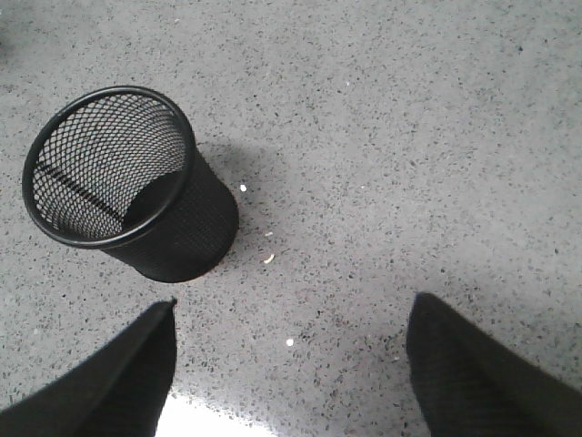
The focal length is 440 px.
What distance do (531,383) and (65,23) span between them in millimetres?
451

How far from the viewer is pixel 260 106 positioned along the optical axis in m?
0.34

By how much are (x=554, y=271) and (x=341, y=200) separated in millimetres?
133

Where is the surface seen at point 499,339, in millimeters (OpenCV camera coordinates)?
(116, 74, 255)

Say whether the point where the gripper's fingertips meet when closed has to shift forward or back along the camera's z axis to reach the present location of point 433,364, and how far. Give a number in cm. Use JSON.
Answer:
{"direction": "back", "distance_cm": 1.9}

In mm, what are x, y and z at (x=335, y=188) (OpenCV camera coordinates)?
(28, -14, 304)

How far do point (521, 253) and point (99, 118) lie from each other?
0.849 ft

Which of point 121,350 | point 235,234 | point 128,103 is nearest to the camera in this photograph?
point 121,350

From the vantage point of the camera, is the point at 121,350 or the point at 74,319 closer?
the point at 121,350

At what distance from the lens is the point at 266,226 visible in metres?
0.30

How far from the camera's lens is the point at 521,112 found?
306mm

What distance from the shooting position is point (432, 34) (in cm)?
34.2

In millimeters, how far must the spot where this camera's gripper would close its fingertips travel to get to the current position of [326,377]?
158

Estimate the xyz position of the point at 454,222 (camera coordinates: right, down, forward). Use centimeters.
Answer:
(10.1, 0.9, 28.4)

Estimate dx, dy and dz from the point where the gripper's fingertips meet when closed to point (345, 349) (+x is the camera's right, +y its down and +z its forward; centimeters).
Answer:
(2.9, 5.1, 14.7)

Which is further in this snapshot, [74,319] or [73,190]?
[74,319]

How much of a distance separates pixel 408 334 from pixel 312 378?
16.1cm

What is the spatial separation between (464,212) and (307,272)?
10.7 cm

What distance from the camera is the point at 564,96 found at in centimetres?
30.6

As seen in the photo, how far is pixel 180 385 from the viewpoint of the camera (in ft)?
0.88

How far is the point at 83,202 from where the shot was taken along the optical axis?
0.872 feet

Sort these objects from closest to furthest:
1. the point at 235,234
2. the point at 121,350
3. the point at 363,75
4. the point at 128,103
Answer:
1. the point at 121,350
2. the point at 128,103
3. the point at 235,234
4. the point at 363,75

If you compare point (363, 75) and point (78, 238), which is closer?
point (78, 238)

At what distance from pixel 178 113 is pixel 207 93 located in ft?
0.42

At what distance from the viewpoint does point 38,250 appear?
31.7 cm

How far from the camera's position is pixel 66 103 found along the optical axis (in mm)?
364

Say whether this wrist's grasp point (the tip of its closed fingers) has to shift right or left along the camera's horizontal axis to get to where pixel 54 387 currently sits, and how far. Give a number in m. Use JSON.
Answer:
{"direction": "left", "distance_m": 0.041}
